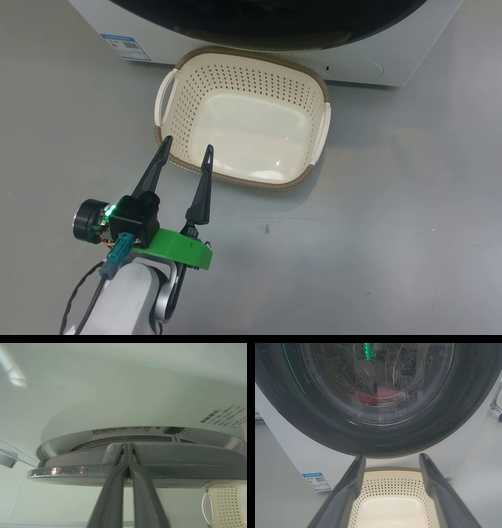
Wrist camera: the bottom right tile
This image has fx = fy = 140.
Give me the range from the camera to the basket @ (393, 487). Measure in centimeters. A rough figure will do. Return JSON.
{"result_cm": 45}

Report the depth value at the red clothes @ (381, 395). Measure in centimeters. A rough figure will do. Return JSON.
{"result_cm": 37}

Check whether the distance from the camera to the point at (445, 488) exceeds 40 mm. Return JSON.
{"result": true}

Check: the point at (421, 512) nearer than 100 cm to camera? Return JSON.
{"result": true}

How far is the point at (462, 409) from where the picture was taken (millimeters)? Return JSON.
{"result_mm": 271}

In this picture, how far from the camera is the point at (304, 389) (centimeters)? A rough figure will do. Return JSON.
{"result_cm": 28}

